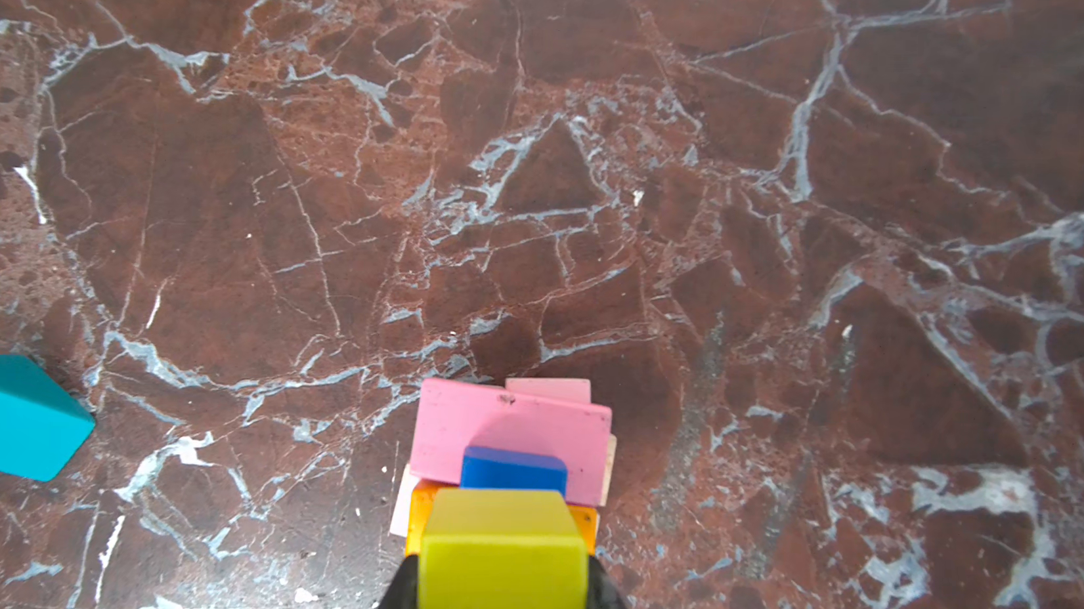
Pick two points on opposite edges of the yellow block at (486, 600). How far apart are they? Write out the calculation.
True size ≈ 2.9 cm
Opposite edges: (418, 600), (585, 600)
Size in the image = 585 - 418 = 167 px
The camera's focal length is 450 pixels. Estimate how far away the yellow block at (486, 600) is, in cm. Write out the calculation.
Distance = focal length × true size / size in the image = 450 × 2.9 / 167 = 7.8 cm
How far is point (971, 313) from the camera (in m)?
0.19
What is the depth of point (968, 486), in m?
0.18
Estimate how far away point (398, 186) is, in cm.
19.2
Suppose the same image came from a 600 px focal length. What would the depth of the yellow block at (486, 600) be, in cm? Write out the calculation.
Distance = focal length × true size / size in the image = 600 × 2.9 / 167 = 10.4 cm
